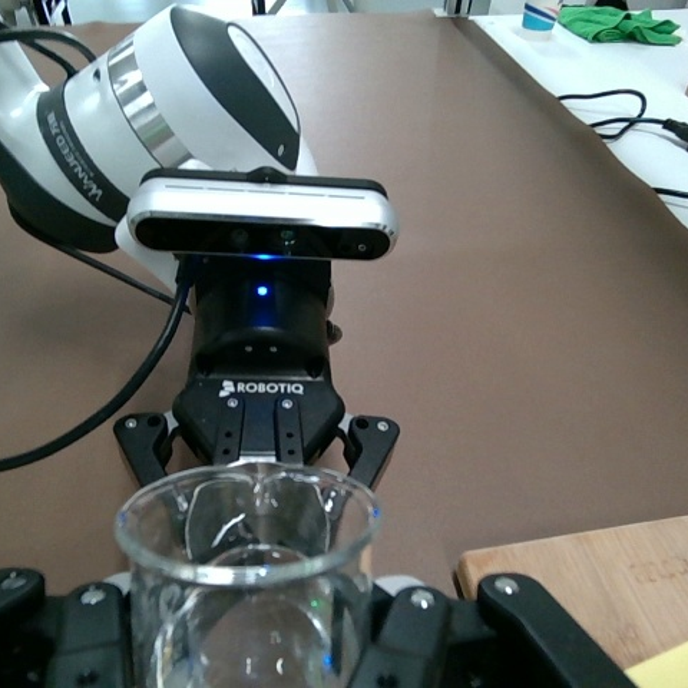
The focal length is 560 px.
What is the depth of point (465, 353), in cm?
41.8
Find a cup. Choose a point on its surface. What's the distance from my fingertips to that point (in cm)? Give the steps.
Where the fingertips would meet: pixel (275, 548), depth ~ 16.4 cm
Cup: pixel (248, 555), depth ~ 14.1 cm
Forward = object depth - fingertip depth = 14.1 - 16.4 = -2.3 cm
Right of the fingertips ~ -0.5 cm
Down from the fingertips ~ -0.6 cm
Distance = sqrt(forward**2 + right**2 + down**2) = sqrt((-2.3)**2 + (-0.5)**2 + (-0.6)**2) = 2.4 cm
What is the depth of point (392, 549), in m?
0.309
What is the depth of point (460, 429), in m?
0.369
